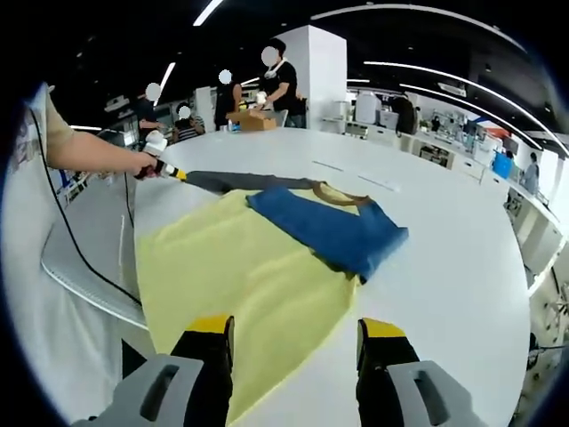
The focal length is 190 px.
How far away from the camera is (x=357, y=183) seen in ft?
1.523

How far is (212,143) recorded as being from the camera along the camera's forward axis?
1.024 metres

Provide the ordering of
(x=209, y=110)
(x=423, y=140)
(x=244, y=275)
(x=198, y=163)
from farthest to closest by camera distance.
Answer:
(x=209, y=110)
(x=423, y=140)
(x=198, y=163)
(x=244, y=275)

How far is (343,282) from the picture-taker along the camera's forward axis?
0.714 feet

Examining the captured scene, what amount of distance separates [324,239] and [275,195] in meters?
0.162

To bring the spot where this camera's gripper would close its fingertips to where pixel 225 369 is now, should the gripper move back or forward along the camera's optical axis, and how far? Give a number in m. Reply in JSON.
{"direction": "back", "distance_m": 0.065}

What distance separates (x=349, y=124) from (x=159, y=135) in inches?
112.33

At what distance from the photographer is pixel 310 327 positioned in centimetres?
17.5

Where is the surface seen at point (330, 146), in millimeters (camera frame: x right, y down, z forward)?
(182, -378, 799)

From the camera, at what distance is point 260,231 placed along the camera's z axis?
1.009ft

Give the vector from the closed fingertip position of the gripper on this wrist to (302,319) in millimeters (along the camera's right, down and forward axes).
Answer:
(1, 42, 56)

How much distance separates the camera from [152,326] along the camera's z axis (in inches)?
6.43

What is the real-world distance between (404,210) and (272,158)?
479 mm

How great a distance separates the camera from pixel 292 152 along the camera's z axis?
0.714 m

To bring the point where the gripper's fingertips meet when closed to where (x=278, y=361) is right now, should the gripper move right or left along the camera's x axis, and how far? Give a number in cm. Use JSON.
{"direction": "left", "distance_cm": 2.3}

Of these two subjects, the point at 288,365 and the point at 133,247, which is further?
the point at 133,247

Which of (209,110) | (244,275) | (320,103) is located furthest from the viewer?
(209,110)

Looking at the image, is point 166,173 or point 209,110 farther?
point 209,110

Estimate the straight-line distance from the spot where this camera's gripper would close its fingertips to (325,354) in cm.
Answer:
7.4

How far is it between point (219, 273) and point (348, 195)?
306 mm

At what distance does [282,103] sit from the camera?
1.478 m

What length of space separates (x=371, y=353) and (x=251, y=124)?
5.010 feet

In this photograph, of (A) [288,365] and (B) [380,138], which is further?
(B) [380,138]

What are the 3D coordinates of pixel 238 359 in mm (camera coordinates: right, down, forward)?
(-50, 127, 145)

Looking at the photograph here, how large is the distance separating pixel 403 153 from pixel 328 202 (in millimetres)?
722

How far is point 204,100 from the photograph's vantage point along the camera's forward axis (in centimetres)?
457.1

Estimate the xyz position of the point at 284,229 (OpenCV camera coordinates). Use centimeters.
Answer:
(-1.0, 0.3, 30.7)
